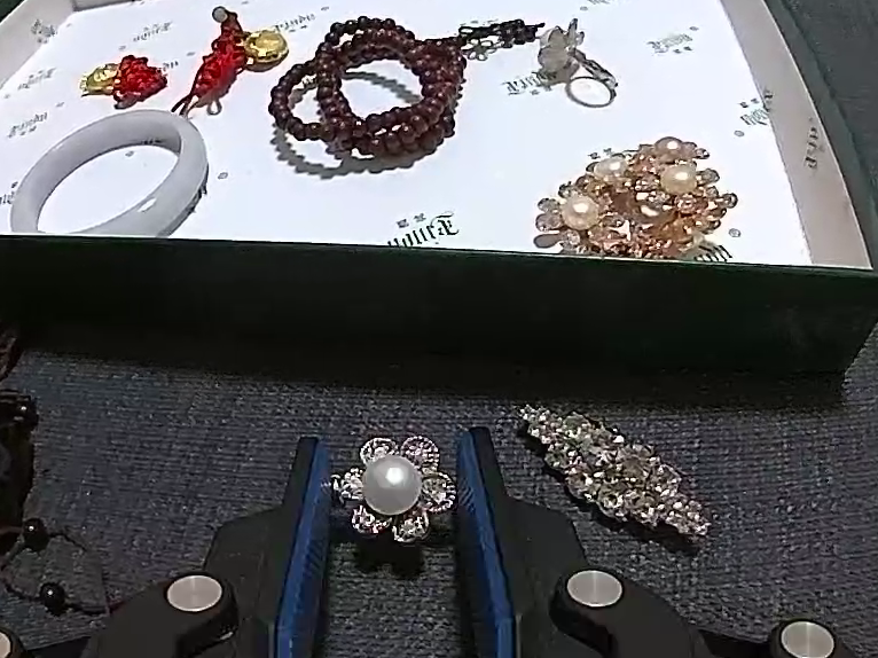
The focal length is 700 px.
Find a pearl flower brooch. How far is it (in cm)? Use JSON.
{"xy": [394, 490], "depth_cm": 12.3}
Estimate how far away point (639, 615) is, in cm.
6.9
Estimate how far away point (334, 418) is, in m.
0.152
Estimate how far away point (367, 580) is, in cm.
12.7
